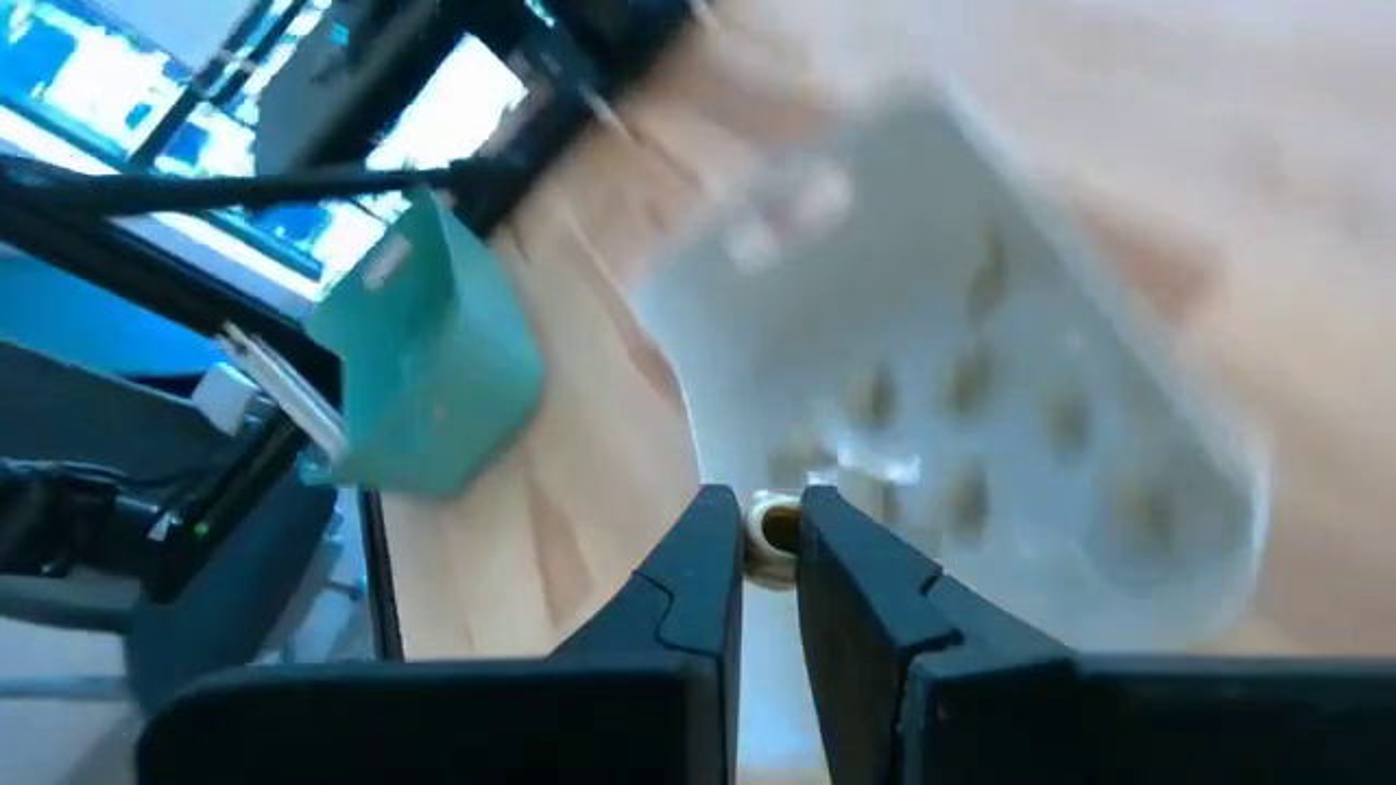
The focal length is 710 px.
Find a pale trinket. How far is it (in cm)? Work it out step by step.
Location: (768, 535)
Endpoints: (768, 587), (774, 493)
Size in the image = √((774 − 768)² + (587 − 493)²) = 94 px
Real size ≈ 1.3 cm
Distance = focal length × real size / size in the image = 710 × 1.3 / 94 = 9.8 cm
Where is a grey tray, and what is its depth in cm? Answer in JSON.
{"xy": [1026, 415], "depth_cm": 24.9}
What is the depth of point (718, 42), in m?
0.508
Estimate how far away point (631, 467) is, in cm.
36.1
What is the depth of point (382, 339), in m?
0.542
